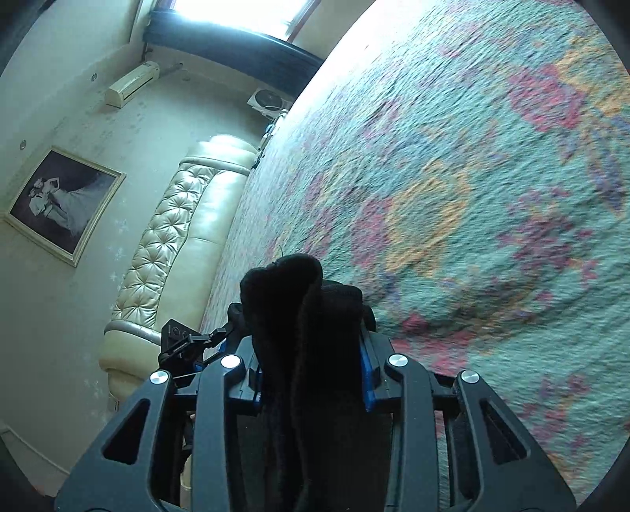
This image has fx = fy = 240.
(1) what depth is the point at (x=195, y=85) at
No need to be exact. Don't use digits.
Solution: One hundred ninety-eight centimetres
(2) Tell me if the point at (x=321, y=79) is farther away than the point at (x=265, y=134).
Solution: No
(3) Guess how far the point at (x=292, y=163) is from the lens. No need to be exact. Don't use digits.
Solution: Sixty-five centimetres
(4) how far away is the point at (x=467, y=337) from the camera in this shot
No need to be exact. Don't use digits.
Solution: Ten centimetres
